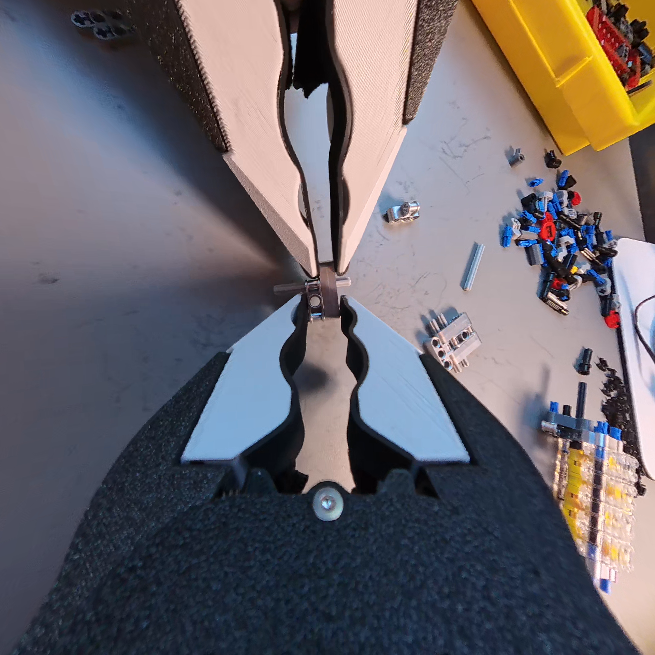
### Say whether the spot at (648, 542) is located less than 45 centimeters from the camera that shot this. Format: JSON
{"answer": true}

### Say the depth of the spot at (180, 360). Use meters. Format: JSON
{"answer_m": 0.131}

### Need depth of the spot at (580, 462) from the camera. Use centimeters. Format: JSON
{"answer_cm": 18.4}

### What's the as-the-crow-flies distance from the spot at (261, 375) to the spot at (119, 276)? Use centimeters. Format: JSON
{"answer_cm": 9.3}

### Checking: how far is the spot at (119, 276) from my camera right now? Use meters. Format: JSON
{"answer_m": 0.126}

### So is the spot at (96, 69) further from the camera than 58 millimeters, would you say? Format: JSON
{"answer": true}

